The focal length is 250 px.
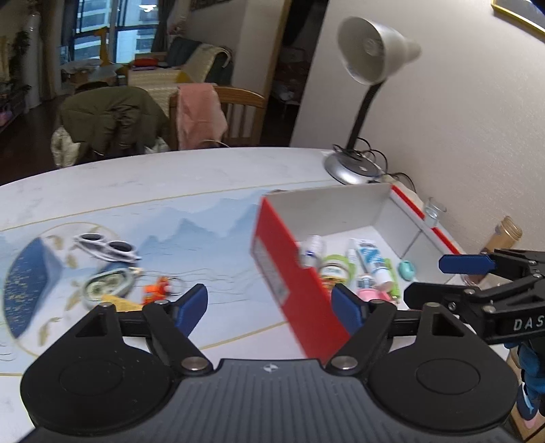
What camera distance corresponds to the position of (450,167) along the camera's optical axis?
61.1 cm

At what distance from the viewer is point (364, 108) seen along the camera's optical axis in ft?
1.960

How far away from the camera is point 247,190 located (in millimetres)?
533

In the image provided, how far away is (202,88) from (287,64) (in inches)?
129.43

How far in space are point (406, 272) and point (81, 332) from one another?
479 millimetres

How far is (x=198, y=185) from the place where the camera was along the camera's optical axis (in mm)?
510

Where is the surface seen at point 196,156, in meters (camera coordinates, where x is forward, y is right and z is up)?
(0.593, -0.181, 0.173)

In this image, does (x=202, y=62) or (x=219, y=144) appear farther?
(x=202, y=62)

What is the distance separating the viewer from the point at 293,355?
0.295 metres

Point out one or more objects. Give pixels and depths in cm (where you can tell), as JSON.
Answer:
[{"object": "blue patterned block", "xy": [29, 279]}, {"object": "oval tin", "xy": [107, 285], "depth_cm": 29.2}, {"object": "orange keyring toy", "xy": [160, 290]}]

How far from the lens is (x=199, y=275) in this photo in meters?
0.358

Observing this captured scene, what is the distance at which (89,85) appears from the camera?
2.181 meters

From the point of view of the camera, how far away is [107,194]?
43.6cm

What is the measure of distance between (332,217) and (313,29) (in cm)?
488.6

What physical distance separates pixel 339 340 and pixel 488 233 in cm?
63.4

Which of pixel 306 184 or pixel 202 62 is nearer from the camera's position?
pixel 306 184

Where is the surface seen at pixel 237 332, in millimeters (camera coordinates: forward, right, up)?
(306, -41, -135)

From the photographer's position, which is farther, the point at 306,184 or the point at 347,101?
the point at 347,101
